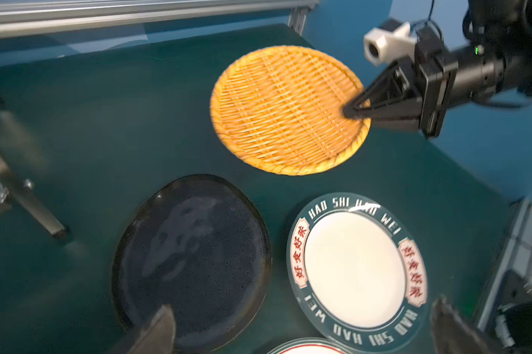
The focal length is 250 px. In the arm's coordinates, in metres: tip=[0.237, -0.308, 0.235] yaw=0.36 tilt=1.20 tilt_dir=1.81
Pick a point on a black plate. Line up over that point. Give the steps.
Black plate: at (193, 262)
Where the gripper would land: below the image
Error right in the image ≈ -0.063 m
Error up in the image ≈ 0.093 m
Image right, in the arm's axes = (cos(yaw), sin(yaw)) = (cos(0.36), sin(0.36)) = (0.936, 0.352)
Image up, in the arm's axes = (-sin(yaw), cos(yaw)) = (-0.352, 0.936)
Move = error right * image right + error up * image up = -0.063 * (0.936, 0.352) + 0.093 * (-0.352, 0.936) = (-0.092, 0.065) m
Goal = tip + move = (0.237, -0.308) + (-0.092, 0.065) = (0.145, -0.243) m
Distance to move = sqrt((-0.092)^2 + 0.065^2) = 0.113 m
Already lined up (within 0.02 m)? 0.113 >= 0.02, so no
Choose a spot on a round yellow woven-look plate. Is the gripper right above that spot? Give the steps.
Round yellow woven-look plate: at (281, 93)
Where the gripper would land: below the image
Error right in the image ≈ 0.001 m
Error up in the image ≈ 0.242 m
Image right, in the arm's axes = (cos(yaw), sin(yaw)) = (cos(0.36), sin(0.36)) = (0.936, 0.352)
Image up, in the arm's axes = (-sin(yaw), cos(yaw)) = (-0.352, 0.936)
Move = error right * image right + error up * image up = 0.001 * (0.936, 0.352) + 0.242 * (-0.352, 0.936) = (-0.084, 0.227) m
Goal = tip + move = (0.237, -0.308) + (-0.084, 0.227) = (0.153, -0.081) m
Distance to move = sqrt((-0.084)^2 + 0.227^2) = 0.242 m
Lined up (within 0.02 m)? 0.242 >= 0.02, so no
